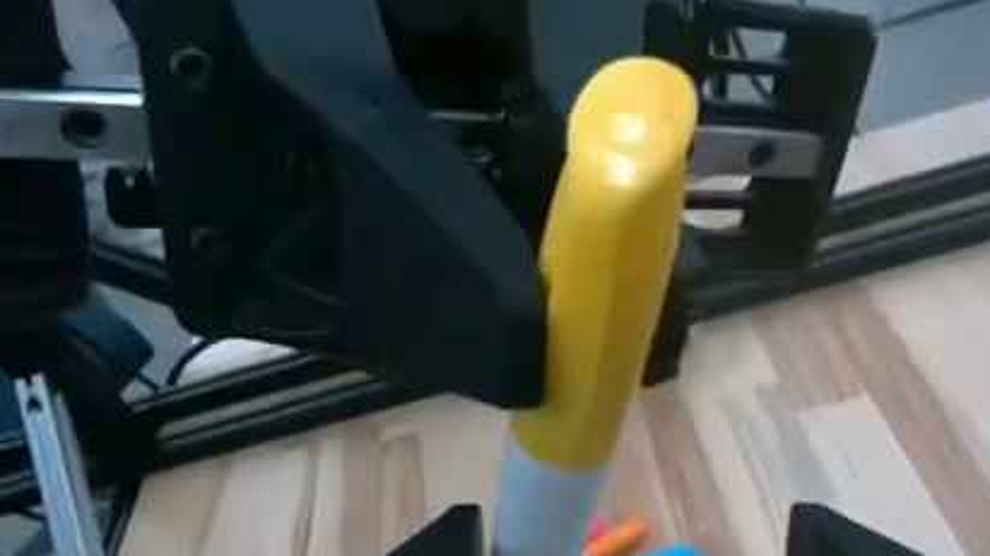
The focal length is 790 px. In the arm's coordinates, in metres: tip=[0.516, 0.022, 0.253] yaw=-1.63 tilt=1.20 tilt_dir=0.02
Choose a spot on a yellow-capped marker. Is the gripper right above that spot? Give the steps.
Yellow-capped marker: at (615, 213)
Where the gripper would land: (638, 527)
Error right in the picture ≈ 0.006 m, after correcting for the viewing angle (in raw pixels, the point is left of the landing spot)
Error up in the picture ≈ -0.011 m, after correcting for the viewing angle (in raw pixels, the point is above the landing spot)
Picture right, in the arm's axes = (cos(yaw), sin(yaw)) = (cos(-1.63), sin(-1.63)) = (-0.059, -0.998)
Picture up, in the arm's axes = (-sin(yaw), cos(yaw)) = (0.998, -0.059)
Move = error right × picture right + error up × picture up = 0.006 × (-0.059, -0.998) + (-0.011) × (0.998, -0.059) = (-0.011, -0.005) m
Goal = tip + move = (0.516, 0.022) + (-0.011, -0.005) = (0.505, 0.017) m
Length of the move = √((-0.011)² + (-0.005)²) = 0.012 m
Lined up (within 0.02 m)? 0.012 < 0.02, so yes
